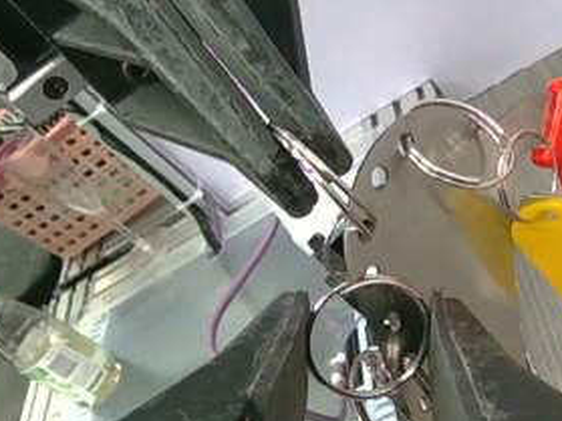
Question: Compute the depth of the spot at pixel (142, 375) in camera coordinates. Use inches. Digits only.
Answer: 33.6

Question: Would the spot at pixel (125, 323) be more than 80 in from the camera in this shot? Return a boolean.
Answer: False

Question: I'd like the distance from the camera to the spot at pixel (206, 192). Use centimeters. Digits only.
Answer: 91.7

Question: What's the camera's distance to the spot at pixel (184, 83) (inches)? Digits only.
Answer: 5.2

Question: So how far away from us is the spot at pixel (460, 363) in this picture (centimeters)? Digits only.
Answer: 10.2

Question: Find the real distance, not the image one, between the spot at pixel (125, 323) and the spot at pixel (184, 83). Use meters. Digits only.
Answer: 0.836

